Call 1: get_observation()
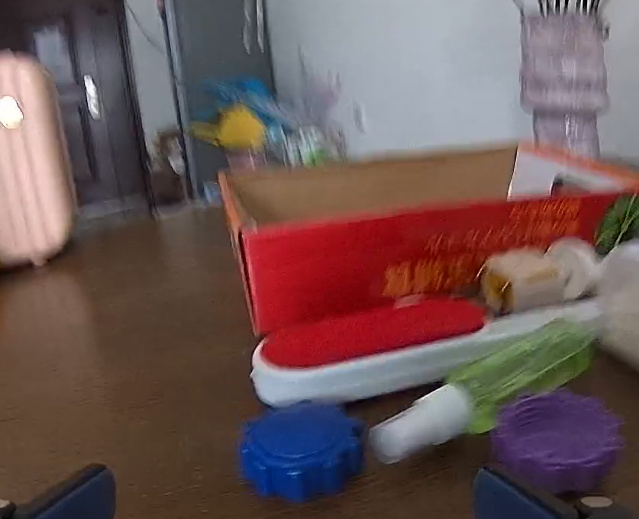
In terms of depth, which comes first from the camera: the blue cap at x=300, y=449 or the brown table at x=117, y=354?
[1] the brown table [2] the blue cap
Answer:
[2] the blue cap
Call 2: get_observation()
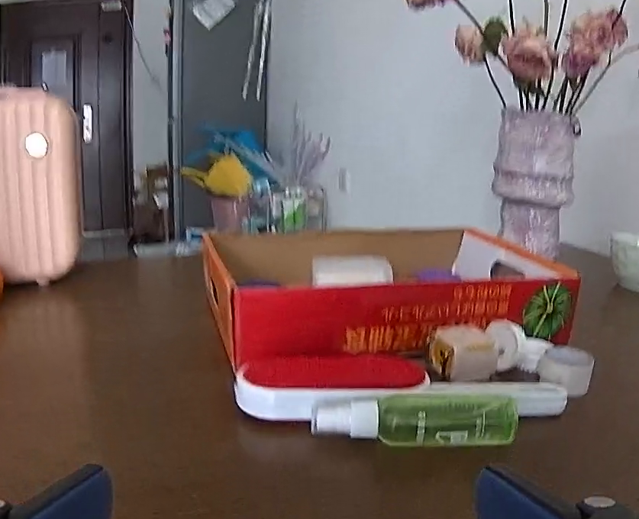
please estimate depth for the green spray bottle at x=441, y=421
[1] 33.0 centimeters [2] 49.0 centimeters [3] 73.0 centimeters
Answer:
[1] 33.0 centimeters
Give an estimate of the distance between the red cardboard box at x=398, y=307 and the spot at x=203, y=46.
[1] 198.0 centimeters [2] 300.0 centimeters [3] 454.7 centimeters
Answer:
[2] 300.0 centimeters
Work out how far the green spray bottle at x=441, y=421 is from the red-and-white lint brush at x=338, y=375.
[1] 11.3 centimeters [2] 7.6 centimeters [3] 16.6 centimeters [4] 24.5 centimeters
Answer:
[2] 7.6 centimeters
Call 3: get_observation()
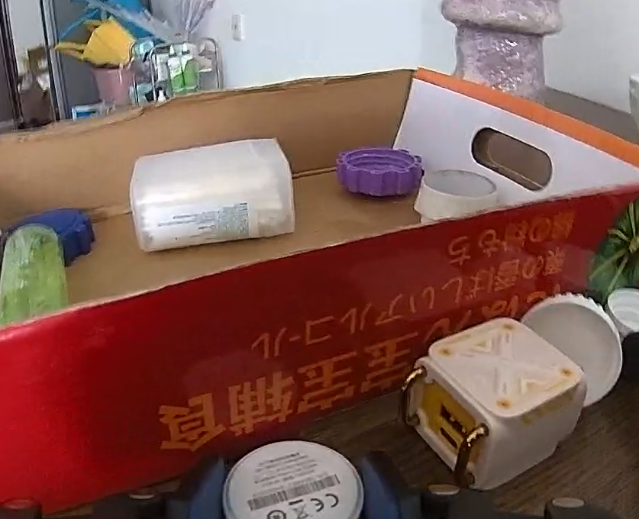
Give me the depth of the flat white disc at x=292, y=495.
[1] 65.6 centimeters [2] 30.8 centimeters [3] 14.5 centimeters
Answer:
[3] 14.5 centimeters
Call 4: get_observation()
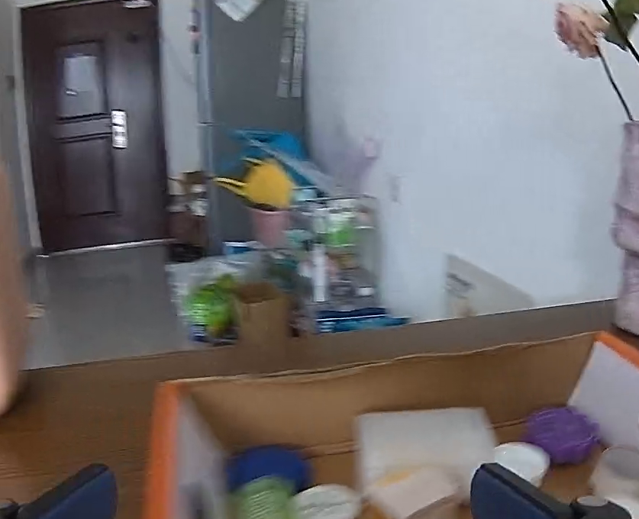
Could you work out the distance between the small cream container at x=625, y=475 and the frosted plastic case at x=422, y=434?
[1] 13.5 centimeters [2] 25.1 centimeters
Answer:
[1] 13.5 centimeters
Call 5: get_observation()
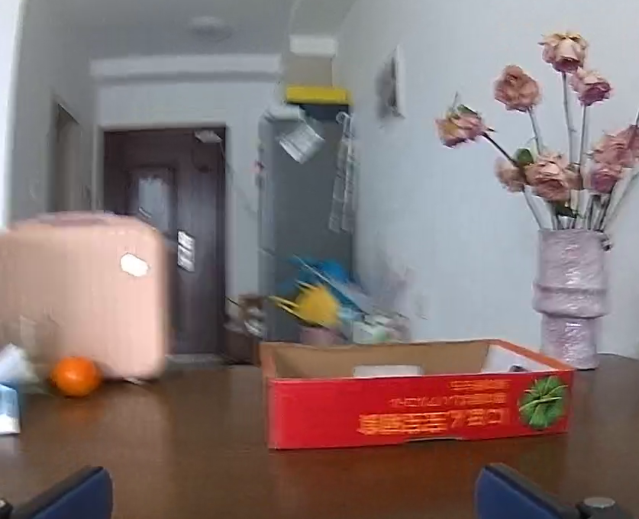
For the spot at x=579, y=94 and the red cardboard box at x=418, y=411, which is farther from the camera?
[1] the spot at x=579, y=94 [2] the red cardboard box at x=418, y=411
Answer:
[1] the spot at x=579, y=94
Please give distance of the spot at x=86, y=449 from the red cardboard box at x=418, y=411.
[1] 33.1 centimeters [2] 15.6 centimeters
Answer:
[1] 33.1 centimeters
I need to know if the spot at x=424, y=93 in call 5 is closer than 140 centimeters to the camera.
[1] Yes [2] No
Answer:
[2] No
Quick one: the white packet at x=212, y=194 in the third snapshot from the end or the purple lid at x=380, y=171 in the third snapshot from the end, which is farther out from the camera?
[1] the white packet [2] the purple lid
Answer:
[2] the purple lid
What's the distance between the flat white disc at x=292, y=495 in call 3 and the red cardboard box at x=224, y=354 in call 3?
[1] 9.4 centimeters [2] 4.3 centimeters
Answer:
[2] 4.3 centimeters
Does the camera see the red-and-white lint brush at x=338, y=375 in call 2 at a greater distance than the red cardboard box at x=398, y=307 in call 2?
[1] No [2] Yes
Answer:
[1] No
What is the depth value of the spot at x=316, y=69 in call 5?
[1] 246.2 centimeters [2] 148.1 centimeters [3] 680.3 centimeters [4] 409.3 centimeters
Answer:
[4] 409.3 centimeters
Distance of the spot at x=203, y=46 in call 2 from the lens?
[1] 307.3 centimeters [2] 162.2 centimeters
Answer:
[1] 307.3 centimeters
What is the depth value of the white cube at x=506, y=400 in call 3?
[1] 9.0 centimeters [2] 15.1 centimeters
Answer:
[2] 15.1 centimeters
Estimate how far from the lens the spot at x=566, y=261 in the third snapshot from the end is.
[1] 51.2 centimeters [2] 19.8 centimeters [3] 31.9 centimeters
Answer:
[2] 19.8 centimeters
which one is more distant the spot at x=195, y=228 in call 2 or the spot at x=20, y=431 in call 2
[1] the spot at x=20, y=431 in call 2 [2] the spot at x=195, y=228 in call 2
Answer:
[2] the spot at x=195, y=228 in call 2
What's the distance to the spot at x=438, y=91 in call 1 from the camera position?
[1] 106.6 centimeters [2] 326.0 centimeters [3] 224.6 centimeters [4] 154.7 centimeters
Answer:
[4] 154.7 centimeters
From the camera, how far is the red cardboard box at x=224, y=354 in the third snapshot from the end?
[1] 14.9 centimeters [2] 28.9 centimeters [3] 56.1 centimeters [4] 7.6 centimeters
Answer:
[1] 14.9 centimeters
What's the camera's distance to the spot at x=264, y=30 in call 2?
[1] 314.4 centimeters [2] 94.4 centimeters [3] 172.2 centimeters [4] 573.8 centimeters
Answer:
[1] 314.4 centimeters
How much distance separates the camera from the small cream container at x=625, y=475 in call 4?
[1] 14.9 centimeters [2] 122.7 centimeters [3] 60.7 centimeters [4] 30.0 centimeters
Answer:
[4] 30.0 centimeters
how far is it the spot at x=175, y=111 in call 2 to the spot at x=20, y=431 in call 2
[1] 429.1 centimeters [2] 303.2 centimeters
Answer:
[2] 303.2 centimeters
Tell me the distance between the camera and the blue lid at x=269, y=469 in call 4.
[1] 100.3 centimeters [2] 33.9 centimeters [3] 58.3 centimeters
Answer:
[2] 33.9 centimeters
